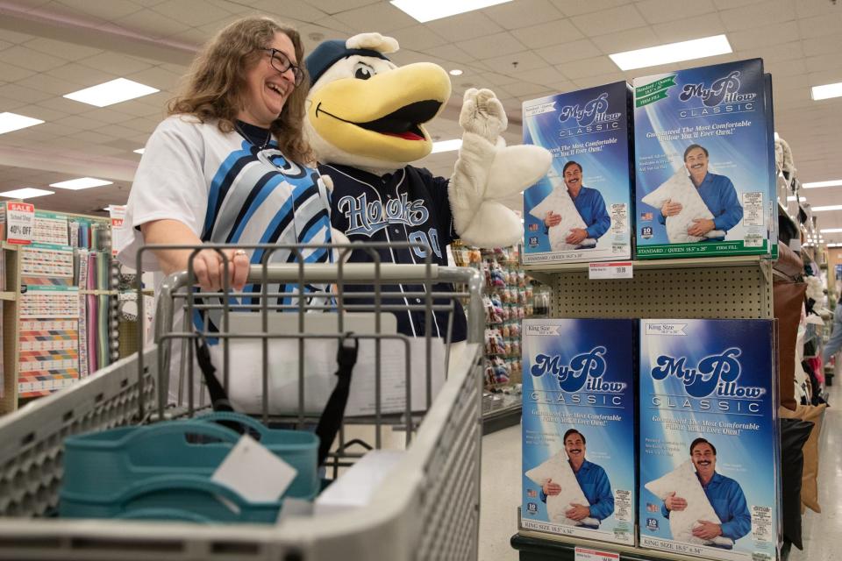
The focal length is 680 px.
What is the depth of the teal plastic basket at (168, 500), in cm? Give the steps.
Opposite edges: (60, 494), (281, 503)
Real size ~ 20.7 cm
Size in the image = sqrt((281 - 60)**2 + (503 - 494)**2) = 221 px
Depth = focal length * real size / size in the image = 680 * 20.7 / 221 = 63.7 cm
